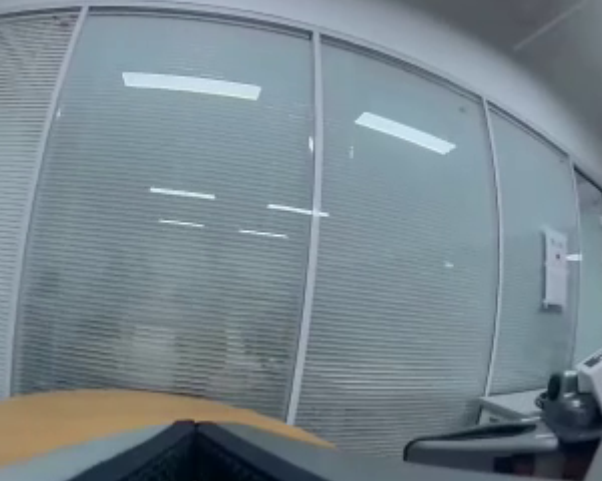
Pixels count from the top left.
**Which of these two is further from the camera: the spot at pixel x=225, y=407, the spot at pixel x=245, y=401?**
The spot at pixel x=245, y=401.

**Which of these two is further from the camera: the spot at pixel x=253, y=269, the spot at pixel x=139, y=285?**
The spot at pixel x=253, y=269.

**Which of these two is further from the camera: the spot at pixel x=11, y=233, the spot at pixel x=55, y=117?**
The spot at pixel x=55, y=117.

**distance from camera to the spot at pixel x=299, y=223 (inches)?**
47.9 in.

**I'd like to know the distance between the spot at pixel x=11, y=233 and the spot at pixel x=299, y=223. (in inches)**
44.6 in.

